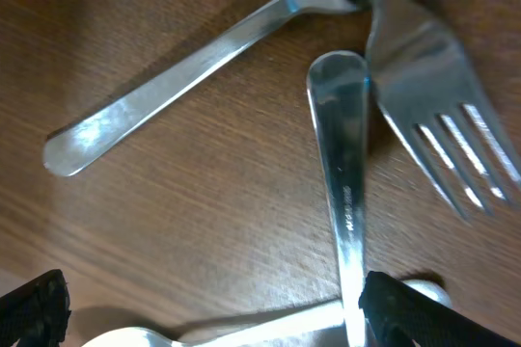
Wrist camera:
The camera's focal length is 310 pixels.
fingertip move to the metal utensil near x=85, y=141 - Left 0.057 m; up 0.027 m; forward 0.058 m.
fingertip move to the fork near x=430, y=94 - Right 0.072 m; up 0.052 m; forward 0.033 m.
fingertip move to the thin silver utensil near x=338, y=71 - Right 0.042 m; up 0.058 m; forward 0.039 m.
